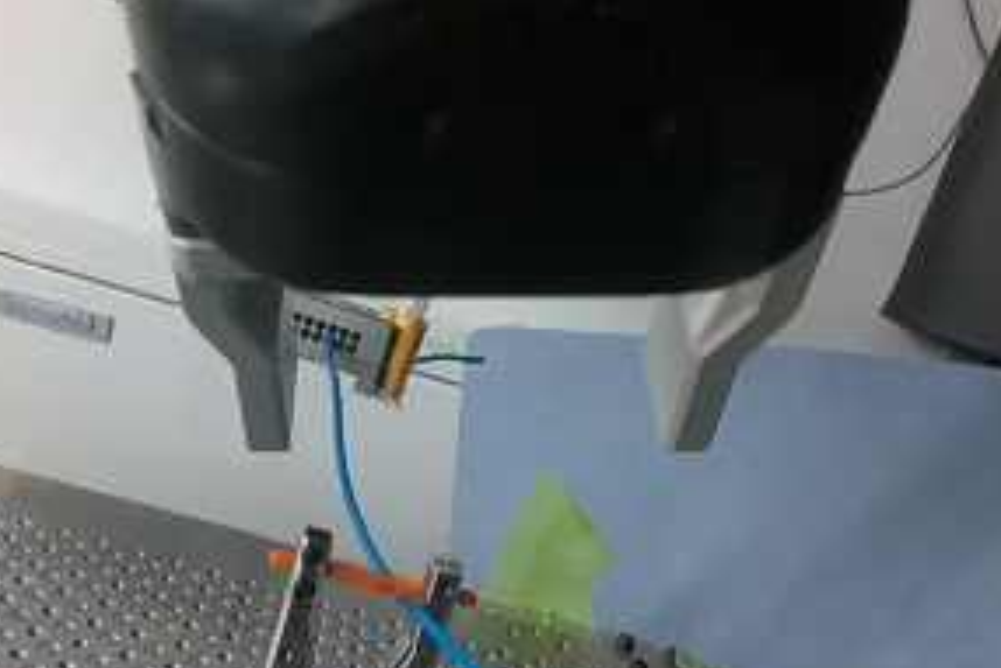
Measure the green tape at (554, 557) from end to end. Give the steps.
Actual span ≈ 7.6 cm
Opposite edges: (537, 619), (570, 498)
Span in the image = √((570 - 537)² + (619 - 498)²) = 125 px
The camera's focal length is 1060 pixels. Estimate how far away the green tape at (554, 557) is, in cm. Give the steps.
Depth = focal length · actual span / span in the image = 1060 · 7.6 / 125 = 64.4 cm
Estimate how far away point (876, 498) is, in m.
0.914
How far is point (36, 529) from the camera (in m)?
0.545
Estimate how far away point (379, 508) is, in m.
1.082
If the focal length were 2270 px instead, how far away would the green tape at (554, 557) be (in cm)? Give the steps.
Depth = focal length · actual span / span in the image = 2270 · 7.6 / 125 = 138.0 cm
